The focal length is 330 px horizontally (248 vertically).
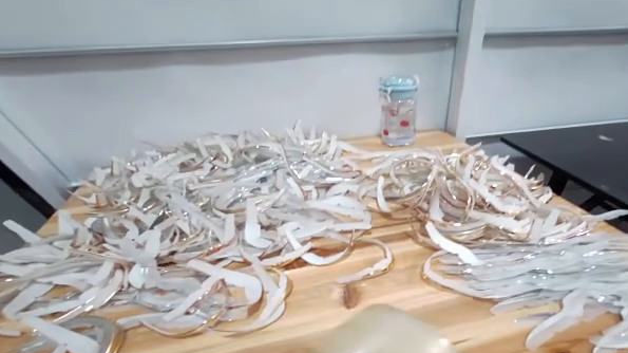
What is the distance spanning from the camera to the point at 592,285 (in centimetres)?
27.6

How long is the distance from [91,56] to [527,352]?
2.975ft

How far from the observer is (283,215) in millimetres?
495

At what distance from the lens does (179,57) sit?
2.498 feet

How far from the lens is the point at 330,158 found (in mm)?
687

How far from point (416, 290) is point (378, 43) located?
2.207ft

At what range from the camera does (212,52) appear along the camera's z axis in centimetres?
75.5

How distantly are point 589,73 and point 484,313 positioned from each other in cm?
90.5

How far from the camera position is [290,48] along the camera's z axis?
2.489 ft

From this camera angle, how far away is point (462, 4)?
2.307 feet

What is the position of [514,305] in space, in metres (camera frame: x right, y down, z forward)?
(0.198, 0.171, 0.277)

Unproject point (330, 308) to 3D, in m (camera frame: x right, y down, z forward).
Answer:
(0.016, 0.183, 0.327)

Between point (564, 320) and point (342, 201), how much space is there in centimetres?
36.3

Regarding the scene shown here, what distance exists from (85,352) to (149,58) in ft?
2.167

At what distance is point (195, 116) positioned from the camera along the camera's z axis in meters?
0.785

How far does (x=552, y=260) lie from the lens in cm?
31.5

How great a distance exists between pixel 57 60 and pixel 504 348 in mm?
913

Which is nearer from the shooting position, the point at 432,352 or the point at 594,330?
the point at 432,352

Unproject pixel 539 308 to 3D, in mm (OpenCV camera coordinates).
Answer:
(223, 174, 270)
